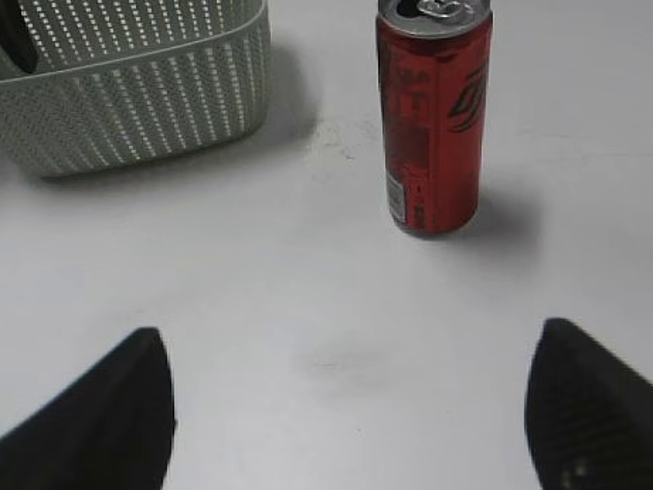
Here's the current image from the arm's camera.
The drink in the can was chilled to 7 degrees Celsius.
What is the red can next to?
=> The red can is standing to the right of a grey basket.
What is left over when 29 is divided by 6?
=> The remainder is 5, because 6 times 4 is 24.
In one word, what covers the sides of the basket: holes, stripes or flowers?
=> Holes
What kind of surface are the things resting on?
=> They are resting on a plain, pale, flat surface with a few marks on it.
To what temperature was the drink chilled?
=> 7 degrees Celsius
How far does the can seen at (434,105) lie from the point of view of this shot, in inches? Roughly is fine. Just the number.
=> 13
